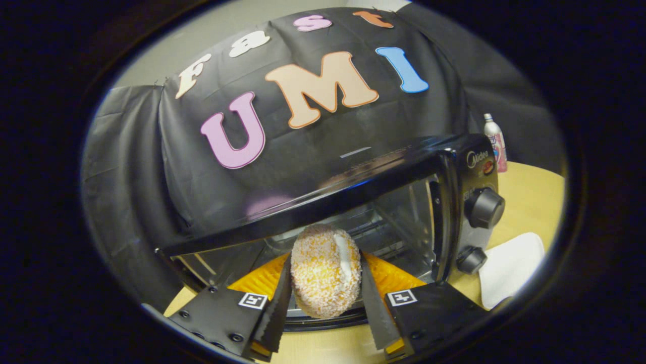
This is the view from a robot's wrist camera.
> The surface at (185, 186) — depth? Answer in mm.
Around 586 mm
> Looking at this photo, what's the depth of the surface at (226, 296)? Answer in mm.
Around 56 mm
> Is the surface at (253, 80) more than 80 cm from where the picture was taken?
No
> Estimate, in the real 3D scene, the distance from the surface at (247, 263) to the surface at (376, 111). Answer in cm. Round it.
Around 62 cm
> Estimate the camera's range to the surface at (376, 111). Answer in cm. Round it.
Around 51 cm
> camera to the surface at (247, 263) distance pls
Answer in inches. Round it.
Around 9 in
